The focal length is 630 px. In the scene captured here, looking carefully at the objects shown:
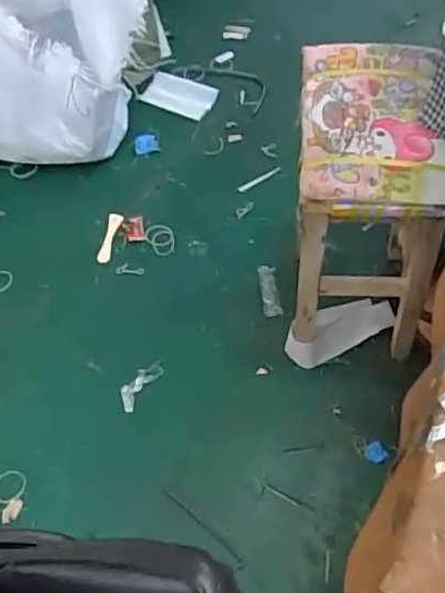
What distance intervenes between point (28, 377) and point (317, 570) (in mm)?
752

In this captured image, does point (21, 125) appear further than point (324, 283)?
Yes

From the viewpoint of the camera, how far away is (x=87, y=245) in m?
1.59

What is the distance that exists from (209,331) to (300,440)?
32.2 cm

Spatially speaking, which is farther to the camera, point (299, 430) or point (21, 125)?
point (21, 125)

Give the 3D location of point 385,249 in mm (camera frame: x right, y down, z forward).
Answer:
(378, -108, 1450)

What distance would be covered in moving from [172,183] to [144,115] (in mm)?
281

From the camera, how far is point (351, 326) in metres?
1.37

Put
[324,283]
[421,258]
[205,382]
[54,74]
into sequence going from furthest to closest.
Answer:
[54,74]
[205,382]
[324,283]
[421,258]

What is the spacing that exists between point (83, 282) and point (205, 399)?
0.43 m

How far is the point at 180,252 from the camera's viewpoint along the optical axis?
5.139 feet

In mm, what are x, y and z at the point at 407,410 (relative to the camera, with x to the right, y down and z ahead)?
(193, 119, 641)

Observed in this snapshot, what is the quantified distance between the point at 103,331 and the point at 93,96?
533 mm

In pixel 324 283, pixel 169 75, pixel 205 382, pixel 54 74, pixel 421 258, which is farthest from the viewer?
pixel 169 75

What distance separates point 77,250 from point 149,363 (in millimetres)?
373

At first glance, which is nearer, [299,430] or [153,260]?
[299,430]

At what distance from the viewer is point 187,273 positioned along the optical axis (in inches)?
60.34

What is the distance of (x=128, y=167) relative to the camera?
67.11 inches

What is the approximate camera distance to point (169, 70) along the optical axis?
187.4 centimetres

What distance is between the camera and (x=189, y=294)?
148.7 centimetres

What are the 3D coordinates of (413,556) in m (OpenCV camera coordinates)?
(0.160, 0.217, 0.501)

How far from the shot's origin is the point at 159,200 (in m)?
1.66

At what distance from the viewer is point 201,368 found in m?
1.37
